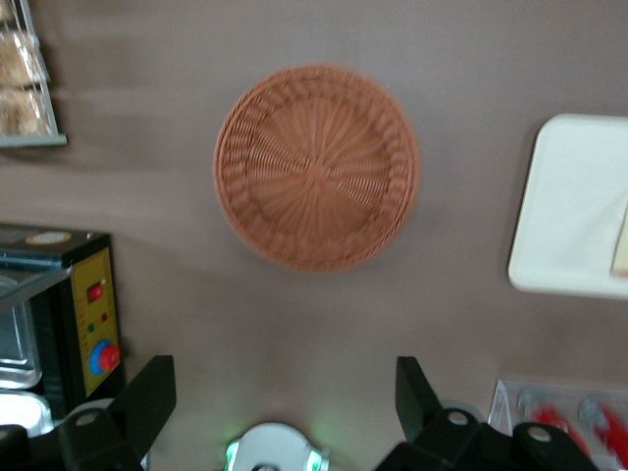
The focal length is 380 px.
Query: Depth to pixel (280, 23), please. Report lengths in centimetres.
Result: 54.1cm.
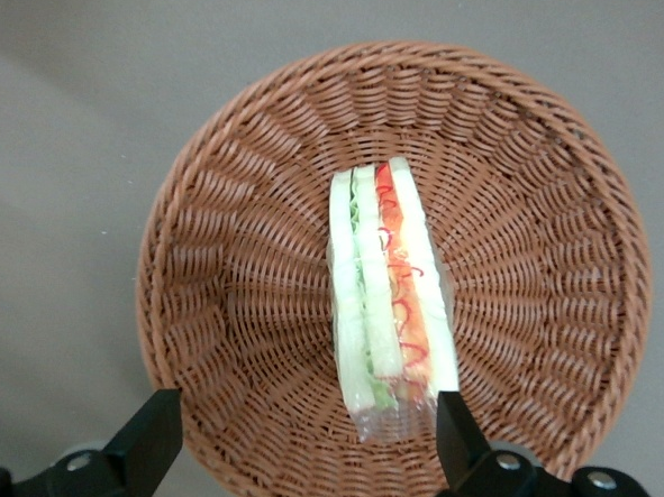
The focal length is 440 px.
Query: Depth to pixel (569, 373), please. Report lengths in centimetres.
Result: 26.9cm.
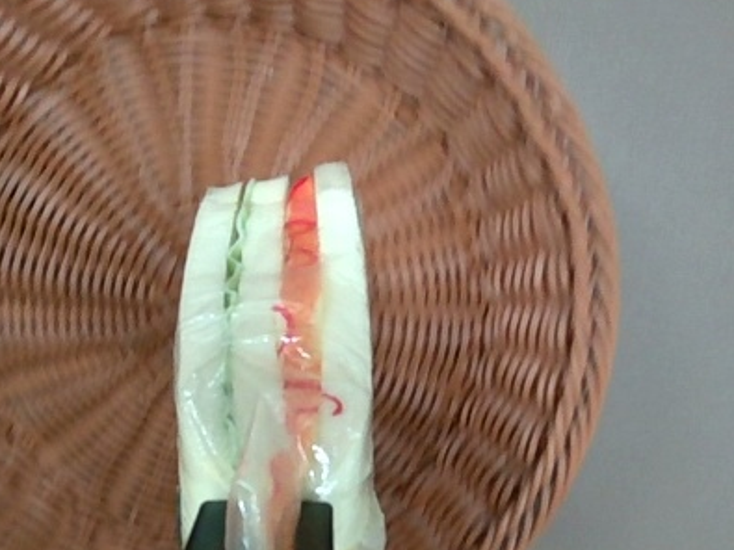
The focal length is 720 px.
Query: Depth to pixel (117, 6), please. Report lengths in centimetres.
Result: 26.9cm.
